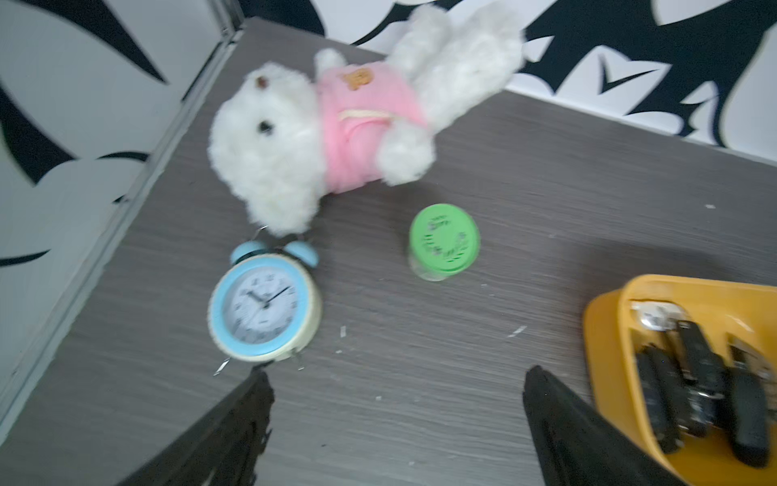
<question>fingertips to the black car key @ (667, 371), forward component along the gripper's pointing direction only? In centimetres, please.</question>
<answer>Approx. 12.4 centimetres.</answer>
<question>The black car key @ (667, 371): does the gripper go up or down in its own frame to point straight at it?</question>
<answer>It's down in the gripper's frame.</answer>
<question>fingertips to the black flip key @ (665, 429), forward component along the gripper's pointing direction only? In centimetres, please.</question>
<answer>Approx. 8.8 centimetres.</answer>
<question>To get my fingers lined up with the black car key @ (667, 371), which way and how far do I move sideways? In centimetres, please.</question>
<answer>Approximately 27.8 centimetres right.</answer>
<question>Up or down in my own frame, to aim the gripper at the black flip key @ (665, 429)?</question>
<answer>It's down.</answer>
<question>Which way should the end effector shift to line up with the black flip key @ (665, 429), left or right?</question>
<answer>I'd say right.</answer>
